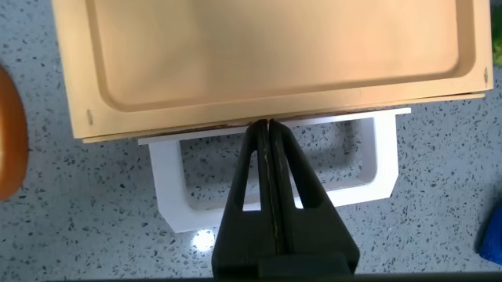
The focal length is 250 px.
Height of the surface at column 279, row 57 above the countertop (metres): 0.08
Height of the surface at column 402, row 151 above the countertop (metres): 0.00
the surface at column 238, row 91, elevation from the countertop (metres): 0.08
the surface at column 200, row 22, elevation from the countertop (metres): 0.07
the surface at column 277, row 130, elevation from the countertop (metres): 0.08
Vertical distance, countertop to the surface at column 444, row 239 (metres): 0.00
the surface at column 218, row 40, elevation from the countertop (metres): 0.07
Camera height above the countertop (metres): 0.18
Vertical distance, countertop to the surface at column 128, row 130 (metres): 0.08
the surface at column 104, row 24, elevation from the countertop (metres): 0.07
